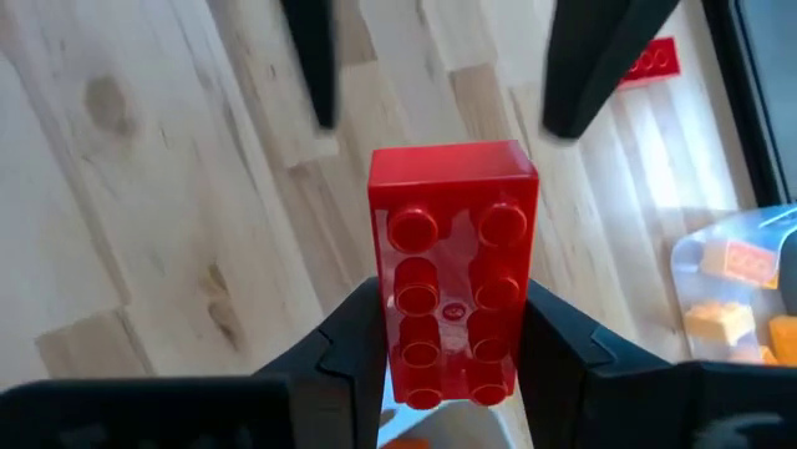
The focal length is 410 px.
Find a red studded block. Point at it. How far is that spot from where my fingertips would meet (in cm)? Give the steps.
Where the fingertips would meet: pixel (445, 295), depth ≈ 10.9 cm
Red studded block: pixel (453, 270), depth ≈ 8.2 cm
Forward = object depth − fingertip depth = 8.2 − 10.9 = -2.7 cm
Right of the fingertips ≈ -0.1 cm
Down from the fingertips ≈ -1.0 cm
Total distance = √(forward² + right² + down²) = √((-2.7)² + (-0.1)² + (-1.0)²) = 2.9 cm
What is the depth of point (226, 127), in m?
0.228
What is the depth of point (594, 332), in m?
0.073
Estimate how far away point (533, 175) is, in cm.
7.5
